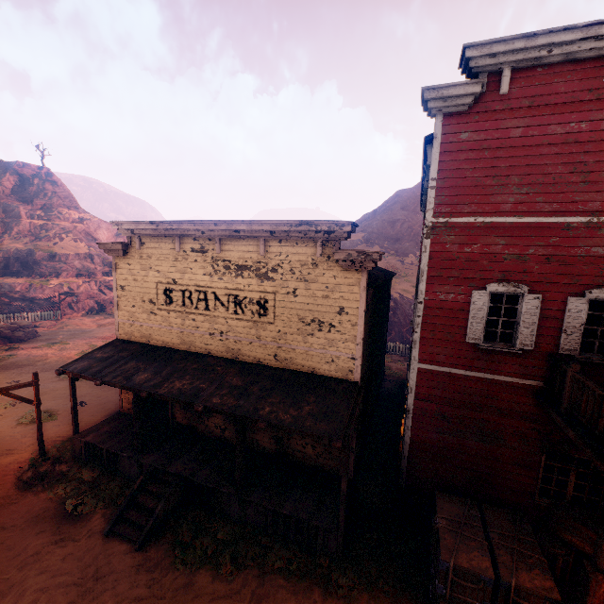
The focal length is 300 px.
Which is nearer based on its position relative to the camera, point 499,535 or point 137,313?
point 499,535

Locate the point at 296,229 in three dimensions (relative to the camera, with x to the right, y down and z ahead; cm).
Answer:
(-15, -212, 888)

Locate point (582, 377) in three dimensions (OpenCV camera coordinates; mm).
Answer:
(5498, 1488, 5914)

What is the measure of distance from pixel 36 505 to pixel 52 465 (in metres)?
1.76

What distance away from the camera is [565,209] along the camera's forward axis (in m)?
6.97

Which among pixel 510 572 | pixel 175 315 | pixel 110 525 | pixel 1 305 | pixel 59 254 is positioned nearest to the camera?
pixel 510 572

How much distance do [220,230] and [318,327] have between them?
4.52 metres

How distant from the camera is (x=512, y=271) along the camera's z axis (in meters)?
7.47

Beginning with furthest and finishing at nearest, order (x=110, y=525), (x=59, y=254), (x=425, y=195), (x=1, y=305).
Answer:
(x=59, y=254), (x=1, y=305), (x=425, y=195), (x=110, y=525)

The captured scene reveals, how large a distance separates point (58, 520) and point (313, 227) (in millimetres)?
11338

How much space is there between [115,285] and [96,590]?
939cm

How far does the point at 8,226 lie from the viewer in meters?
40.8

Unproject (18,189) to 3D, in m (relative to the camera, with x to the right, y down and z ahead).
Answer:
(-46.01, -18.30, 49.00)

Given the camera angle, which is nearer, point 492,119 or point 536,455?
point 492,119

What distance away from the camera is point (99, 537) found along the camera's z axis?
27.5 ft

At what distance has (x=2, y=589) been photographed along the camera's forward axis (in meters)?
7.02

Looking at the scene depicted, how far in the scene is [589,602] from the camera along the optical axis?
5.36 m

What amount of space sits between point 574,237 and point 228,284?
9.45 m

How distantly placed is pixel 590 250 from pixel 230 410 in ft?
31.3

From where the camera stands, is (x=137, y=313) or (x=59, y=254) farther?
(x=59, y=254)

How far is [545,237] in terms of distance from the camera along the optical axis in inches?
283

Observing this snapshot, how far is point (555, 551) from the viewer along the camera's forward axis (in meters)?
6.83

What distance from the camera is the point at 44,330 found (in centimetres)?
2788
